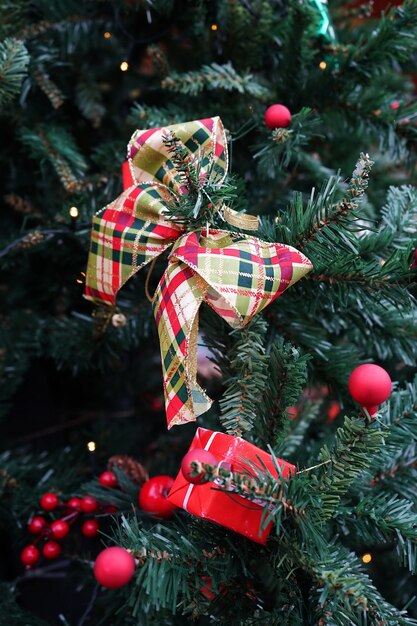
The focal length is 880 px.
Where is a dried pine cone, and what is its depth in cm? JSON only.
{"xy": [129, 467], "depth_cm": 88.5}
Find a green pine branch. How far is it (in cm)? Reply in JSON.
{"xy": [214, 81], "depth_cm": 84.7}
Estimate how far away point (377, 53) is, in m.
0.832
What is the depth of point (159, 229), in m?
0.714
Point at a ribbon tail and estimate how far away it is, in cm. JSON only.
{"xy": [180, 342], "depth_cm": 67.1}
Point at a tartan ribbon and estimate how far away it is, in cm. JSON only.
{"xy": [190, 258], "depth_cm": 67.1}
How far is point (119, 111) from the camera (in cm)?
108.0
